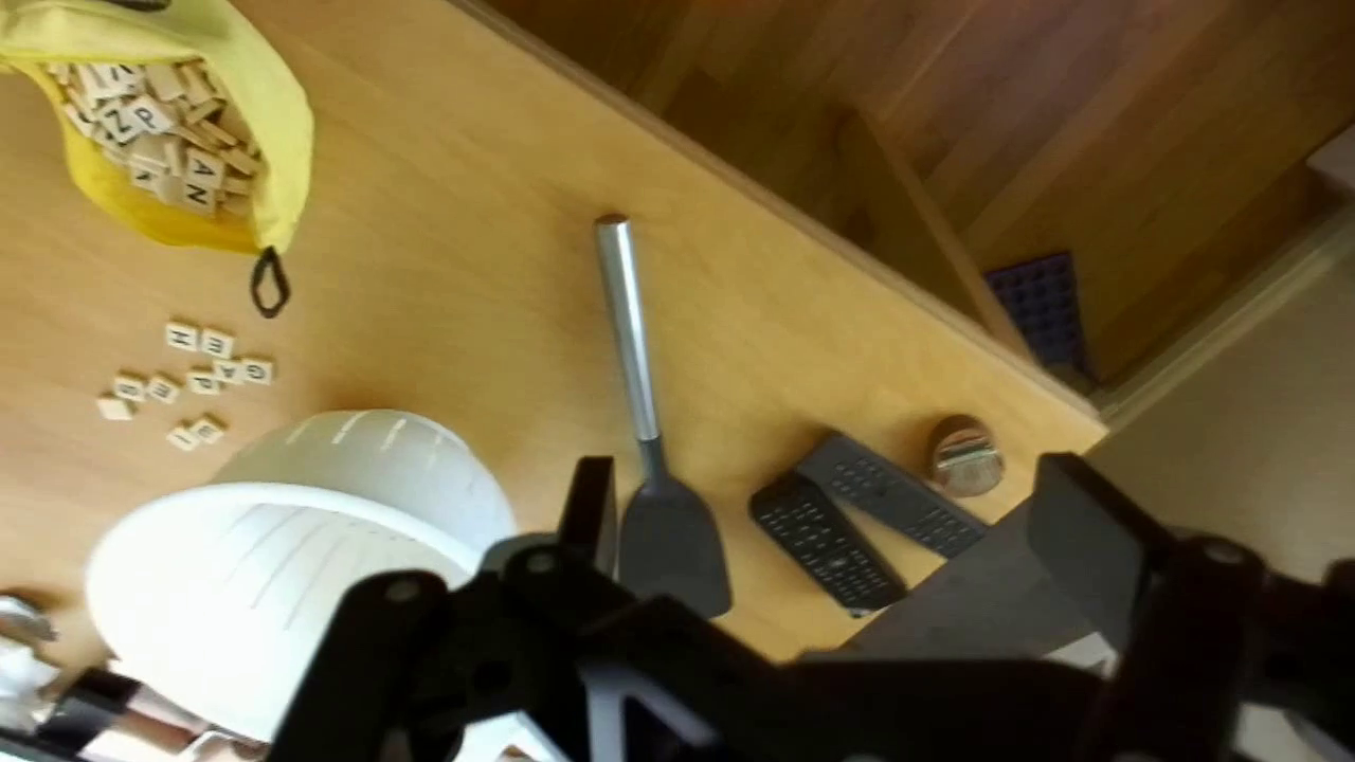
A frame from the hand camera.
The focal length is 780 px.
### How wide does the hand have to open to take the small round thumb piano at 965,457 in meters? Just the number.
0.053

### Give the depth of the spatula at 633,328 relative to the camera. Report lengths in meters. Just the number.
0.506

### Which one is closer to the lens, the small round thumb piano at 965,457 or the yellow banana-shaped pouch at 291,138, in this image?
yellow banana-shaped pouch

